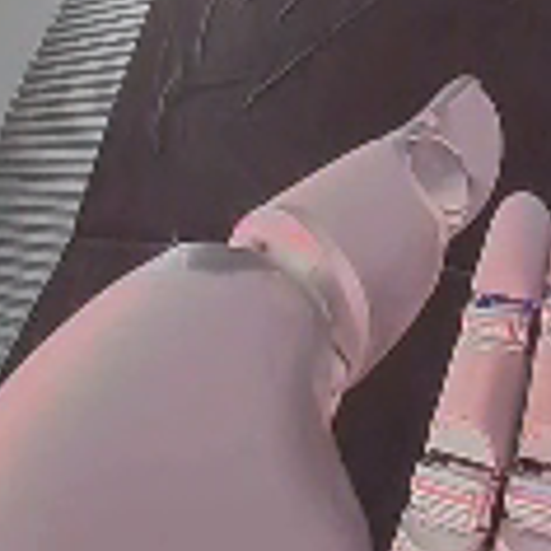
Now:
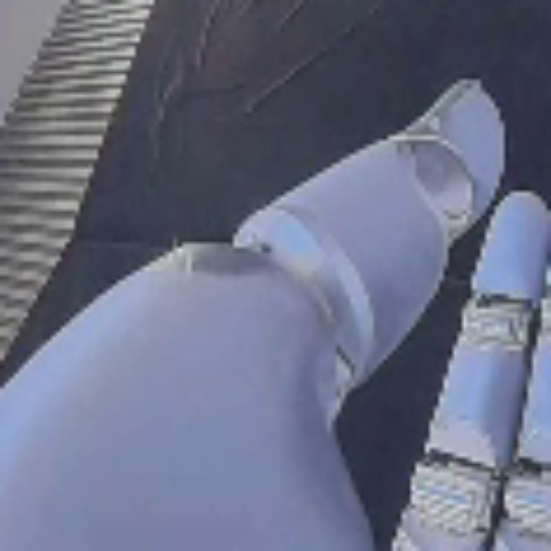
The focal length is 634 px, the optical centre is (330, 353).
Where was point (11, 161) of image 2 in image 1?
[11, 160]
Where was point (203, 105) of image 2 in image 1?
[201, 100]
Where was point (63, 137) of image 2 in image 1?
[62, 135]
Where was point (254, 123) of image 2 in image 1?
[253, 117]
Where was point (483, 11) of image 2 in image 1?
[482, 0]
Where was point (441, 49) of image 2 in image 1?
[439, 39]
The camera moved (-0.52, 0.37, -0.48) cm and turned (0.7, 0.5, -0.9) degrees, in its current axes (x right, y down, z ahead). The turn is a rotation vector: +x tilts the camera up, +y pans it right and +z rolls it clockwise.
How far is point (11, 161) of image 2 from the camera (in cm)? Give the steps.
In image 1: (11, 160)
Lens distortion: too large to triangulate
Depth ≈ 131.8 cm
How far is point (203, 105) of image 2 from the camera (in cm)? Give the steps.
In image 1: (201, 100)
Lens distortion: too large to triangulate
Depth ≈ 111.1 cm
